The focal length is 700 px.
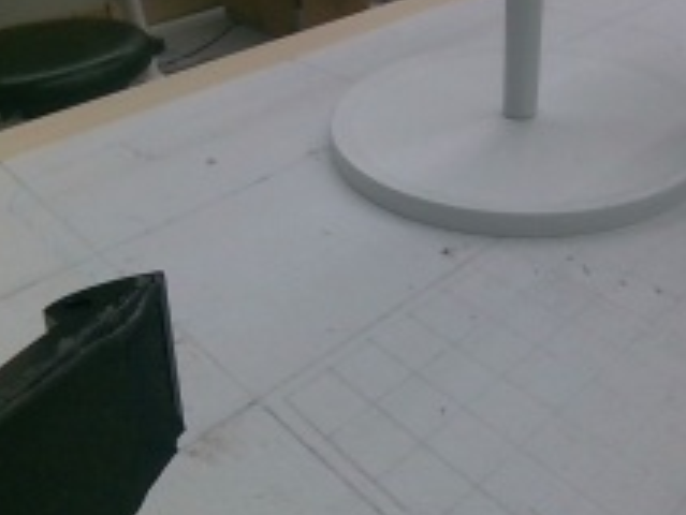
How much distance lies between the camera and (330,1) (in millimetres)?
2271

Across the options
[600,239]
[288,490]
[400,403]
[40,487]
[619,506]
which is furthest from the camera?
[600,239]

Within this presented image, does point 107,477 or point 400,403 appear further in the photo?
point 400,403

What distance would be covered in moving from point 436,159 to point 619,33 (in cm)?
24.8

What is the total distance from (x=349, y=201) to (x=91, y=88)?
928 mm

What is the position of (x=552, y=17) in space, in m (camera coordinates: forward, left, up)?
(0.533, -0.165, 0.189)

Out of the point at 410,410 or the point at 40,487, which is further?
the point at 410,410

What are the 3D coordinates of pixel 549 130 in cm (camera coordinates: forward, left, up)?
(36.0, -10.9, 6.7)

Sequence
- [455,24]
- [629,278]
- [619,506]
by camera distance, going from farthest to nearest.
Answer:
[455,24] → [629,278] → [619,506]

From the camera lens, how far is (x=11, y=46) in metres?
1.242

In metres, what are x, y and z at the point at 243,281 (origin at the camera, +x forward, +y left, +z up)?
(0.303, 0.040, -0.010)

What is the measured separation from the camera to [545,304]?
0.877 ft

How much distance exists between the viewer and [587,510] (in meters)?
0.194

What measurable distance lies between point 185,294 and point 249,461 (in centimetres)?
9.6

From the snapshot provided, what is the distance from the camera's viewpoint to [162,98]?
0.473 metres

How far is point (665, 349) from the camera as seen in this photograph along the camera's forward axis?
0.240 m

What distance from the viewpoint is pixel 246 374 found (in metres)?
0.258

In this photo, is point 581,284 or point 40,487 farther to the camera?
point 581,284

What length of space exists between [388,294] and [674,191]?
0.144 metres

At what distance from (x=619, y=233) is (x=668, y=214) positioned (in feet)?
0.096

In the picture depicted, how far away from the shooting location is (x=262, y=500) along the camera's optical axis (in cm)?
21.4

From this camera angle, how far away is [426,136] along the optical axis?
365 mm

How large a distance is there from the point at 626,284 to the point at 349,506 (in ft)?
0.470
